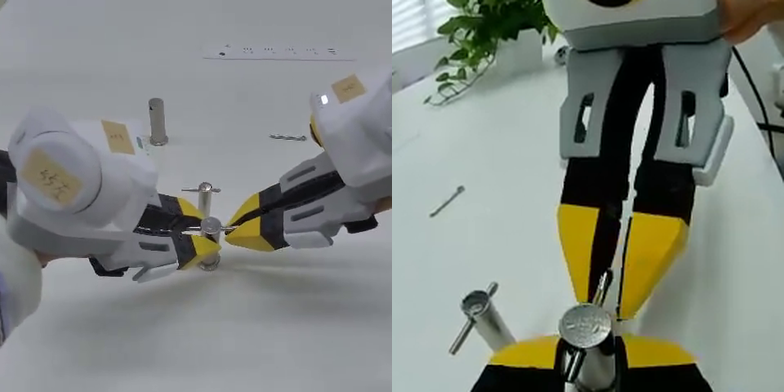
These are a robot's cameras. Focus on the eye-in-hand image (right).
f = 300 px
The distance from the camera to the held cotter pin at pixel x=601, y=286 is 127 millimeters.
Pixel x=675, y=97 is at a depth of 122 millimeters.
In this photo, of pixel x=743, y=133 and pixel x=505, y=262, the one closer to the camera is pixel x=505, y=262.
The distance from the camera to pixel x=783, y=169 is 301 millimeters.
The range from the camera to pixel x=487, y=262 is 222 millimeters.
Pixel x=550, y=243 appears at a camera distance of 233 millimeters.
